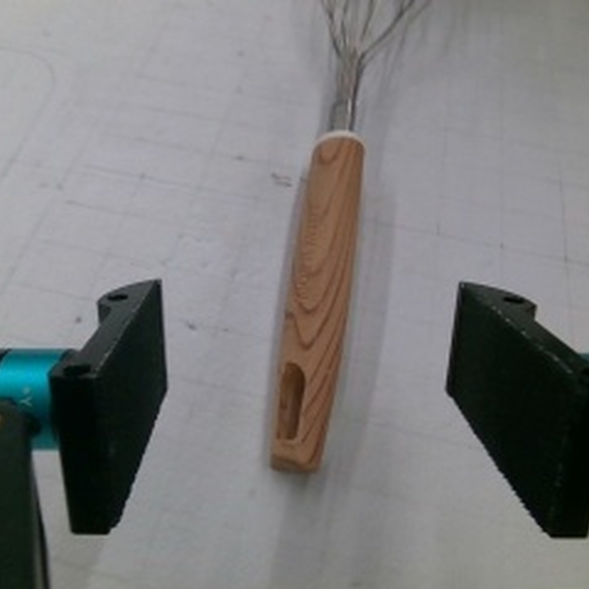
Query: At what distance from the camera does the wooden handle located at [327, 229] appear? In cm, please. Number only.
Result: 17.9
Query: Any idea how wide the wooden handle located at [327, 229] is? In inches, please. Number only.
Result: 0.7
